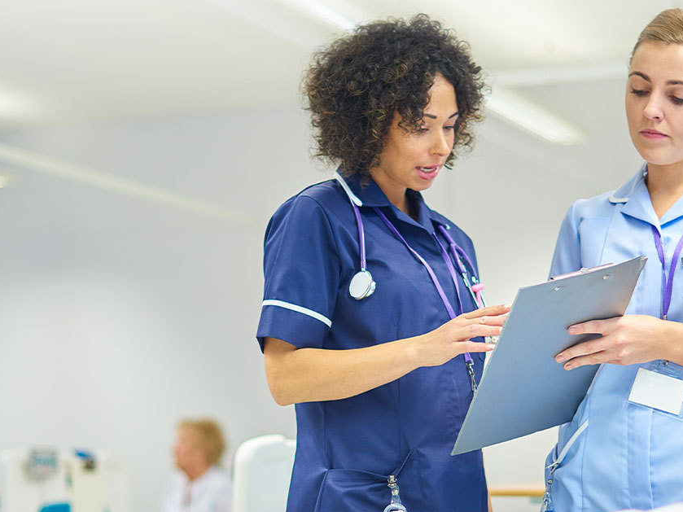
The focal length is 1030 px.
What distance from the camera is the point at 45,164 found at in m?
6.05

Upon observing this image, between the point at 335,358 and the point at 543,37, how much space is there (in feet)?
15.6

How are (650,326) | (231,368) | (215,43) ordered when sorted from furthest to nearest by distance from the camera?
(231,368) > (215,43) > (650,326)

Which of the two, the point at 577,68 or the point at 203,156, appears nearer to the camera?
the point at 577,68

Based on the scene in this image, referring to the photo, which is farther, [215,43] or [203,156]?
[203,156]

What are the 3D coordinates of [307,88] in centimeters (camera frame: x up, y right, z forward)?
(30, -6, 185)

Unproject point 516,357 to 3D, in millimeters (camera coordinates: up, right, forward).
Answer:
(-132, 228, 1327)

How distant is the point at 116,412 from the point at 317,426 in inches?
240

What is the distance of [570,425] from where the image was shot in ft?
5.26

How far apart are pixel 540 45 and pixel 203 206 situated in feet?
7.77

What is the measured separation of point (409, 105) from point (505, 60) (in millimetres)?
4909

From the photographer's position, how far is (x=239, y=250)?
719 cm

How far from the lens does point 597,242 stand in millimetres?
1609

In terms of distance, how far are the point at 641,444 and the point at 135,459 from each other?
6.23 m

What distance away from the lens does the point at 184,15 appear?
213 inches

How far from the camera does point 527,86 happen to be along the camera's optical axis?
21.5 feet

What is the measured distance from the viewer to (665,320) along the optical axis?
1.41 metres

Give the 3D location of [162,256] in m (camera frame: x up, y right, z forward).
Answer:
(-0.01, -1.29, 7.42)

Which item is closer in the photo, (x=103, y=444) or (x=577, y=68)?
(x=577, y=68)

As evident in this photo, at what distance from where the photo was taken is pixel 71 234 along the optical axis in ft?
25.2

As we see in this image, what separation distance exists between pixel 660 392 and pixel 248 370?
5733mm

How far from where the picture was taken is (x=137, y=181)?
7.52 meters

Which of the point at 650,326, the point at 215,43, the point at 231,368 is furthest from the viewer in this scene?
the point at 231,368
